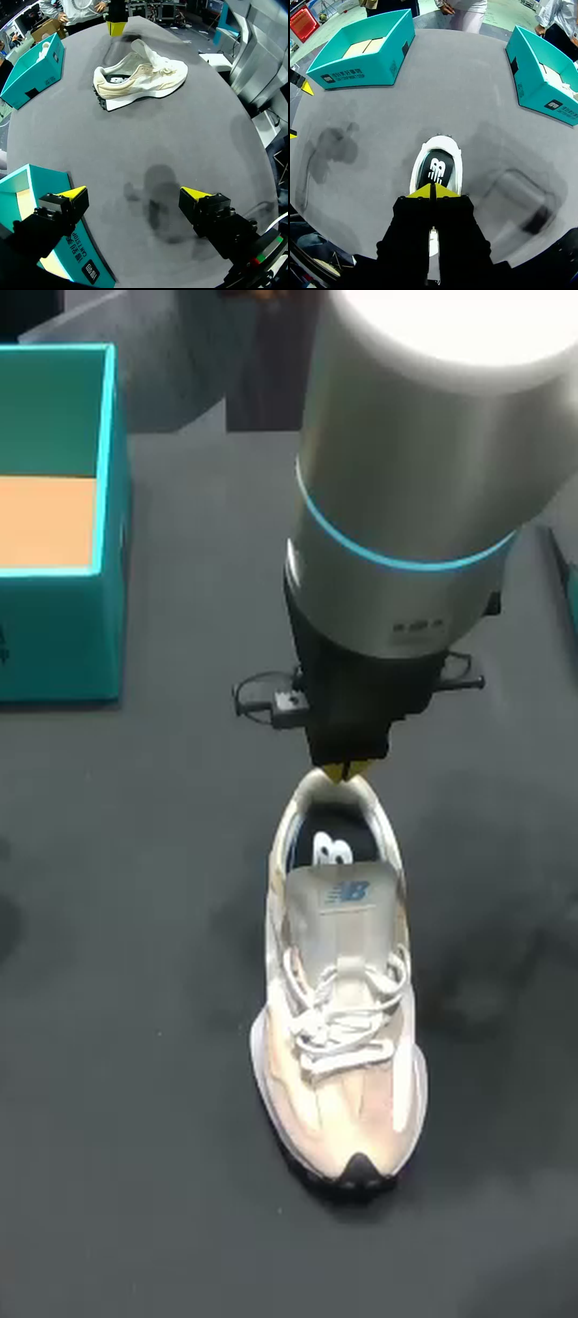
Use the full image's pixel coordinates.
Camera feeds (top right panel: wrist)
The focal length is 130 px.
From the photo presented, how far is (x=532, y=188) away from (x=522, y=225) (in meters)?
0.124

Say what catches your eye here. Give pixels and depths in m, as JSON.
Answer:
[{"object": "dark insole", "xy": [436, 171], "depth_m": 0.240}]

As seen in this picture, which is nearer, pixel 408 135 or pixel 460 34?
pixel 408 135

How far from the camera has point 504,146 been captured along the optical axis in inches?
12.04

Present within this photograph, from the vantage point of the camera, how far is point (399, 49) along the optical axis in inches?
12.30

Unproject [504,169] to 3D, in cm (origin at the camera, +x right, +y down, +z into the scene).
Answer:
(18.6, 7.1, 29.5)

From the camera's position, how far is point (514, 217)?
0.882ft

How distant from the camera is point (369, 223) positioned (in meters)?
0.279

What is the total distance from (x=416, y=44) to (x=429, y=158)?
0.441m

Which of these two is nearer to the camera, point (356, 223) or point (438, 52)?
point (356, 223)

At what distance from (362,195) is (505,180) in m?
0.390

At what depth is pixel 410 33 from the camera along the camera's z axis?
346mm

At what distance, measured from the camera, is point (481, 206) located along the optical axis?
0.926ft

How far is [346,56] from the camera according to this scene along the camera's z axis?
1.290 ft

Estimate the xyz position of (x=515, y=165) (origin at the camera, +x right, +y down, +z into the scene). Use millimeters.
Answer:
(226, 63, 295)

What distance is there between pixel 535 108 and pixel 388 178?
0.489 meters

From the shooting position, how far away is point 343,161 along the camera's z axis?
1.025ft
